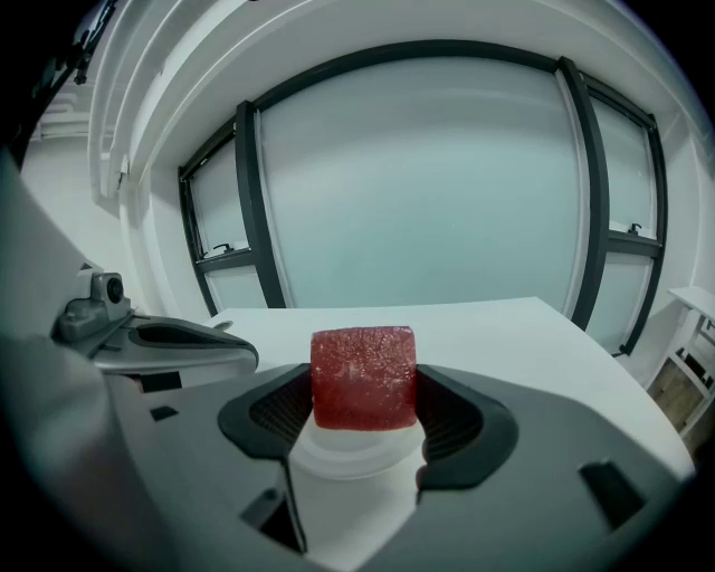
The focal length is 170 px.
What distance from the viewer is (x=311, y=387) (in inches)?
3.55

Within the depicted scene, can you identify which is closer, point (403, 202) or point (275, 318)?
point (275, 318)

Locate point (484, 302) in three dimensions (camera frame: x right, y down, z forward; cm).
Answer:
(27.3, 3.6, 32.5)

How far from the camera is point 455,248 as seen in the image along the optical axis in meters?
0.636

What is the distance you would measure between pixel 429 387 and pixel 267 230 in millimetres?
990

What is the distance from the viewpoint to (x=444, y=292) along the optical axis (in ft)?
2.339

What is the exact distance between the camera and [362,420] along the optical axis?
81 mm

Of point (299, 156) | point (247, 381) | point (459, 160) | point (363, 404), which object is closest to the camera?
point (247, 381)

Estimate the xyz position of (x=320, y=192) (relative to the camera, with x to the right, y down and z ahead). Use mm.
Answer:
(-186, -428, 710)

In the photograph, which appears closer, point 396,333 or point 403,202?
point 396,333

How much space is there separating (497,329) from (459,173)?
23.50 inches

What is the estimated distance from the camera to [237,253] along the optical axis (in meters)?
0.896

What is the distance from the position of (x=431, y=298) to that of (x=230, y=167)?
1397 mm

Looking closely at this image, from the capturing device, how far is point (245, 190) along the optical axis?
0.695 meters

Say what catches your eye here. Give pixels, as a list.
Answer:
- plate (351, 454)

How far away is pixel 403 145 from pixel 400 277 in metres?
0.555

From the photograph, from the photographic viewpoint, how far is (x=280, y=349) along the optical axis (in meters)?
0.280

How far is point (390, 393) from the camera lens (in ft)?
0.276
